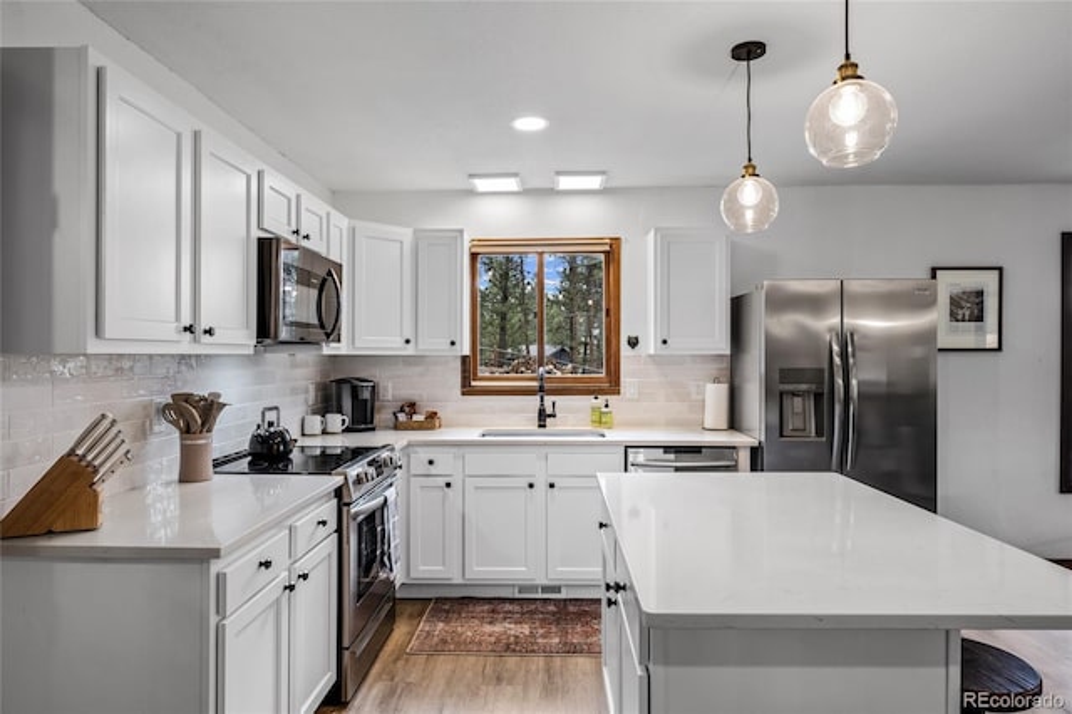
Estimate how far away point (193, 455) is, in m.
2.348
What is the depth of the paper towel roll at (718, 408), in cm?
395.7
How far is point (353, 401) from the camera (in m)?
3.997
